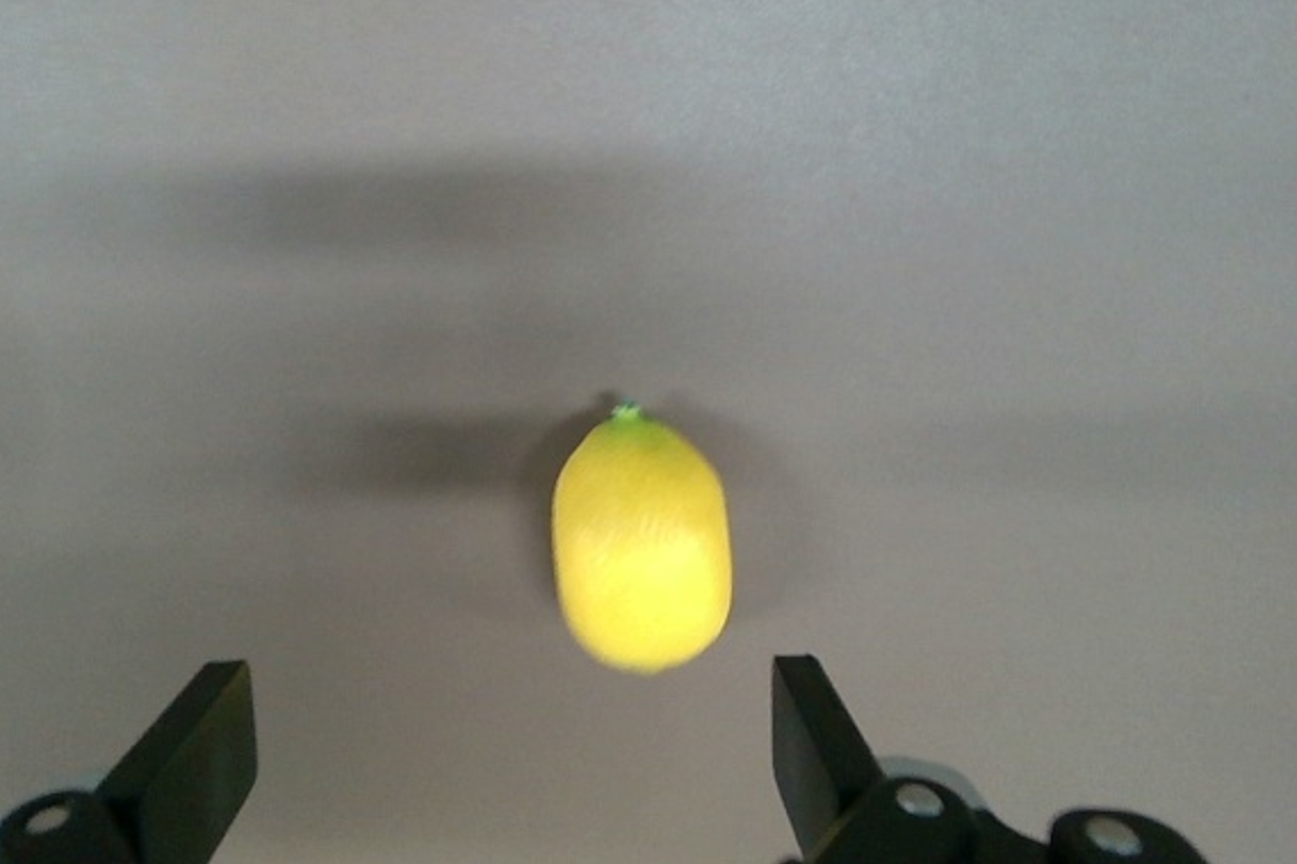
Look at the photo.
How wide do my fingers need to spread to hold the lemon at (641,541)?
around 2.3 inches
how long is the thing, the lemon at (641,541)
around 3.4 inches
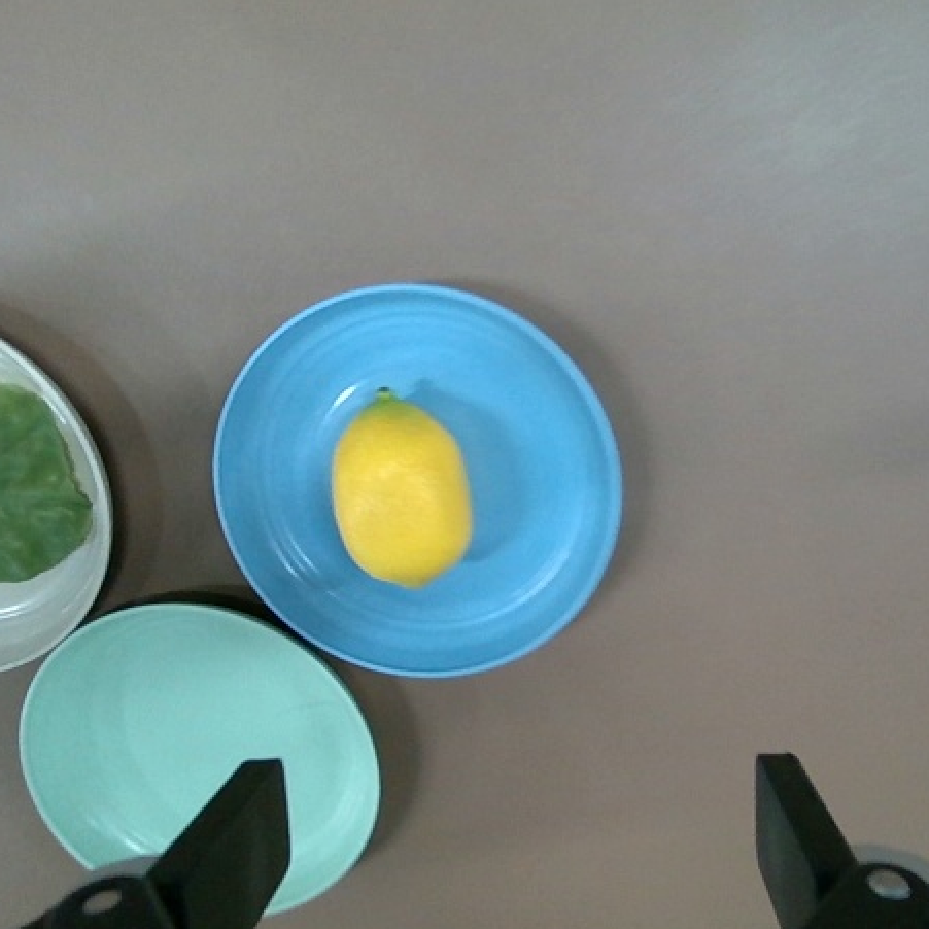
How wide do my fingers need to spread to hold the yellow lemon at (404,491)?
around 2.4 inches
